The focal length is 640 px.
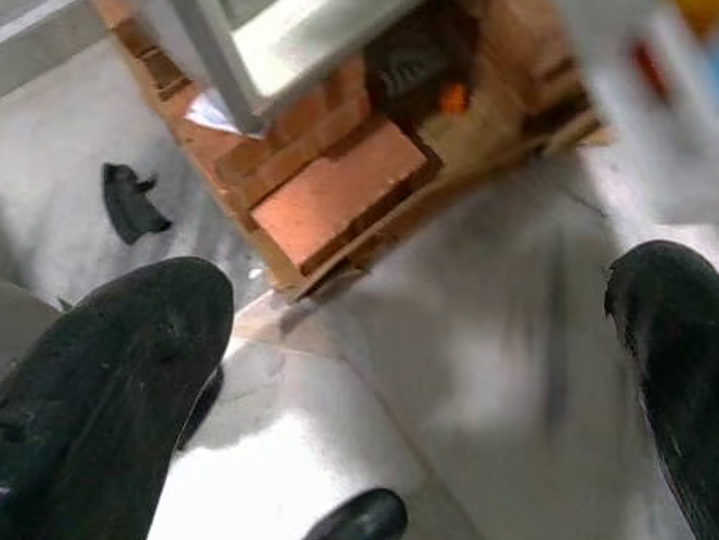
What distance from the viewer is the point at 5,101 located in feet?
2.904

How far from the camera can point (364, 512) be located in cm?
63.8

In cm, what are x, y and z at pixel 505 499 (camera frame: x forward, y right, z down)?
(66.7, 15.4, 24.1)

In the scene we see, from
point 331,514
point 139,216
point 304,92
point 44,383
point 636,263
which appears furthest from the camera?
point 139,216

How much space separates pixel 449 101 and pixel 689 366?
2.354 feet

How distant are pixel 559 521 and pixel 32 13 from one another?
890 millimetres

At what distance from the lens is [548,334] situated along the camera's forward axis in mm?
709

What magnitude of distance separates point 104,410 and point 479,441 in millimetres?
661

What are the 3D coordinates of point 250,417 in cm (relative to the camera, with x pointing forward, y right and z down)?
(71.4, -12.1, 16.5)

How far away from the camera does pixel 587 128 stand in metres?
0.754

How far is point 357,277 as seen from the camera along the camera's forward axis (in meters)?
0.745

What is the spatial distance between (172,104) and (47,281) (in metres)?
0.316

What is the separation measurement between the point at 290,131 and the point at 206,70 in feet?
0.520

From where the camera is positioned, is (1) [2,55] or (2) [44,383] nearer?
(2) [44,383]

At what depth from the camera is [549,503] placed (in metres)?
0.662

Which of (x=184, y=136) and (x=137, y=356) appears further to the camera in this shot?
(x=184, y=136)

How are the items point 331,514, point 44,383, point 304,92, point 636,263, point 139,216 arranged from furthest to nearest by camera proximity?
point 139,216
point 331,514
point 304,92
point 636,263
point 44,383

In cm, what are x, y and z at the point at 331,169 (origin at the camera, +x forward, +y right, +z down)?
(70.2, -3.1, -11.2)

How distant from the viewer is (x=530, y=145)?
0.742m

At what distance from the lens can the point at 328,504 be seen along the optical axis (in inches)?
26.68

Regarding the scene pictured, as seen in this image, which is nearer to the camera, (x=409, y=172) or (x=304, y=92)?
(x=304, y=92)

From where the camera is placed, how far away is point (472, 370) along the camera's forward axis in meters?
0.706

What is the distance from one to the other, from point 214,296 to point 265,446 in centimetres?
64.1
